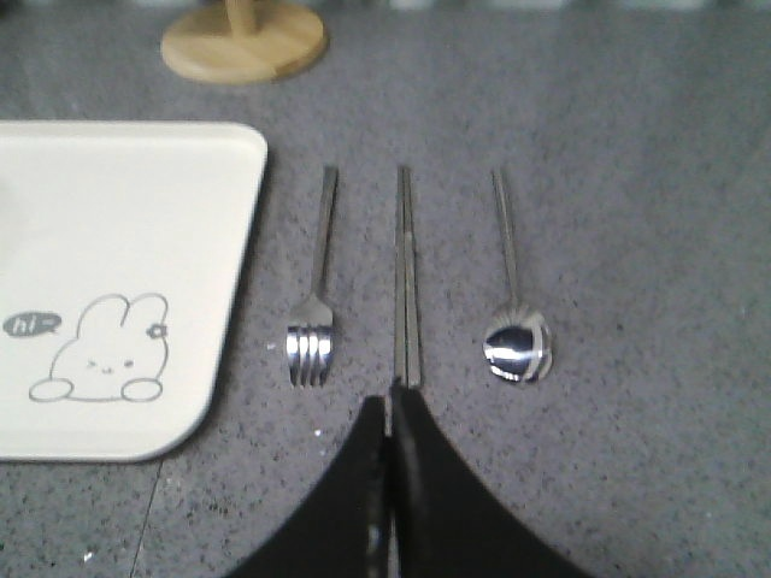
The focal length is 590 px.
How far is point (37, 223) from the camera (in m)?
0.390
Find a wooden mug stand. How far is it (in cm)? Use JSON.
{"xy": [231, 41], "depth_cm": 52.5}
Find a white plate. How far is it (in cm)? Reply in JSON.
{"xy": [127, 216], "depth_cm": 39.4}
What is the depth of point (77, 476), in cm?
28.1
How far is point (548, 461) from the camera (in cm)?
28.5
